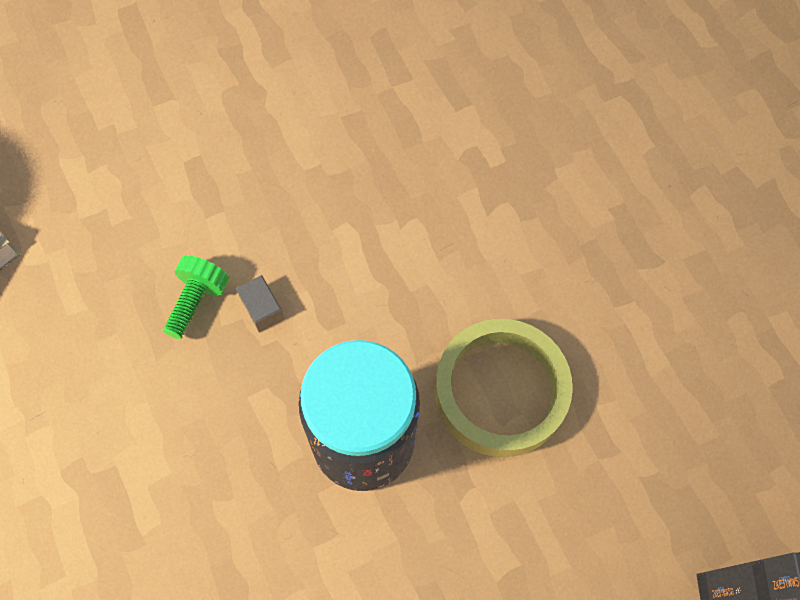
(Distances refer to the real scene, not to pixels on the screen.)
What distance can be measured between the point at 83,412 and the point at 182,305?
105mm

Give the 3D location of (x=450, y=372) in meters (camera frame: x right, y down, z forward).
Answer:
(0.036, 0.052, 0.608)

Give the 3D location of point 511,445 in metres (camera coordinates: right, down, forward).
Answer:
(0.077, 0.100, 0.589)

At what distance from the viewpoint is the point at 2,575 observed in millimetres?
575

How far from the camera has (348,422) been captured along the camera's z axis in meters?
0.489

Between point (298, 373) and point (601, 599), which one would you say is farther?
point (298, 373)

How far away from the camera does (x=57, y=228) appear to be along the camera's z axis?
26.43 inches

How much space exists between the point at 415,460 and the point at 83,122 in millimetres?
391

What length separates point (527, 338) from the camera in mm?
618

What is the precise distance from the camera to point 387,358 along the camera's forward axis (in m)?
0.504

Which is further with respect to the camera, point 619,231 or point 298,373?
point 619,231

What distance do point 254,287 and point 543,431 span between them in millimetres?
233

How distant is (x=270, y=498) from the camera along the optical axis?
0.596 m

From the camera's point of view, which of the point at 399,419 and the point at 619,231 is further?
the point at 619,231

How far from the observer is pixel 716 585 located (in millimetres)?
547

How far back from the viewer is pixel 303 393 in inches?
19.50

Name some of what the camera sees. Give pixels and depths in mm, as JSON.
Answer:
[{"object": "bolt", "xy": [193, 291], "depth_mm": 626}]

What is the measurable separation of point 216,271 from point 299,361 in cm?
9.0
